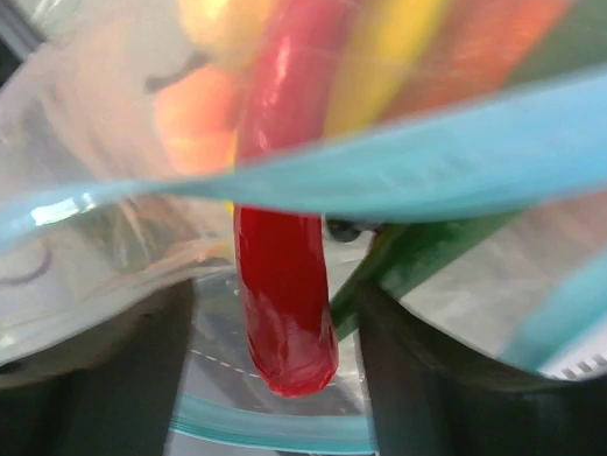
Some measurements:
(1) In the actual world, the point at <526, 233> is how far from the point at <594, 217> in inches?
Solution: Best guess: 1.3 in.
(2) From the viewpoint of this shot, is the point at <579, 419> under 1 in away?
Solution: No.
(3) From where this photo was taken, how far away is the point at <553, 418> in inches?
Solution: Its depth is about 1.6 in.
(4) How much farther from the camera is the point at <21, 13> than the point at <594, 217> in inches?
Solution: 6.4 in, approximately.
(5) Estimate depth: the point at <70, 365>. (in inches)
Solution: Roughly 2.9 in from the viewpoint.
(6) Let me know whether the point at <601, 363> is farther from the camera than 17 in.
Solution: No.
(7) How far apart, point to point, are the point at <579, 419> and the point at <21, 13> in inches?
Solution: roughly 19.3 in
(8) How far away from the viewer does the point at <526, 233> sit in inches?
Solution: The camera is 9.8 in from the point at <526, 233>.
